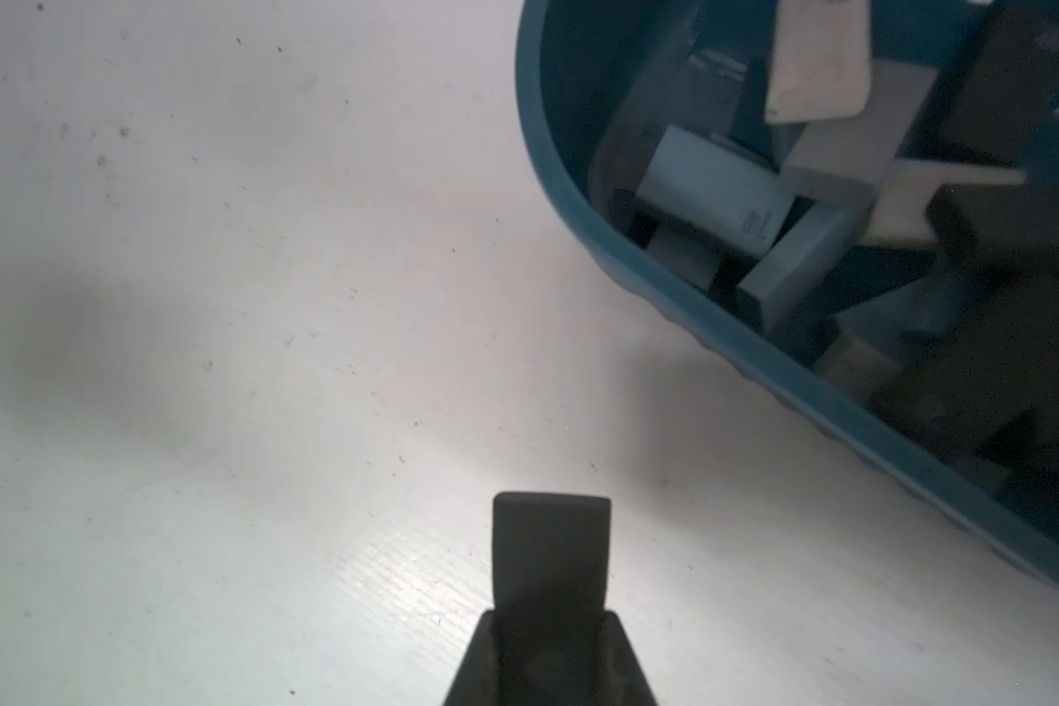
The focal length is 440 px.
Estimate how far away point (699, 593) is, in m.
0.15
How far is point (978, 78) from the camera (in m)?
0.14
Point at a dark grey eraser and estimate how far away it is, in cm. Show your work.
Location: (834, 169)
Edges: (818, 200), (890, 61)
Apparent size = √((890 − 818)² + (200 − 61)²) = 157 px
Actual size ≈ 4.5 cm
Depth = focal length × actual size / apparent size = 440 × 4.5 / 157 = 12.6 cm
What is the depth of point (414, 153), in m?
0.17
